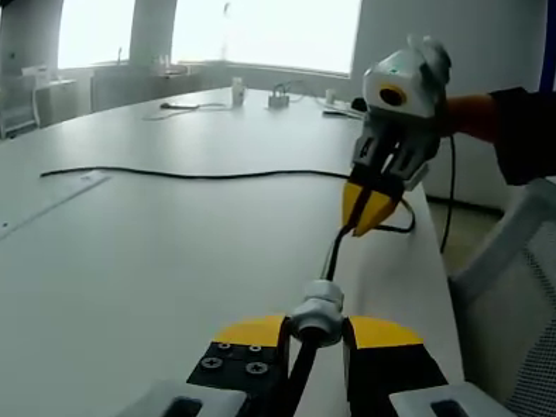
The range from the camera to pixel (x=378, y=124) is 11 inches.
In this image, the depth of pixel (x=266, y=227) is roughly 16 inches.
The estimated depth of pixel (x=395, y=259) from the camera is 14 inches.
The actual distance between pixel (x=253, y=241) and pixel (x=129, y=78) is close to 115 inches.
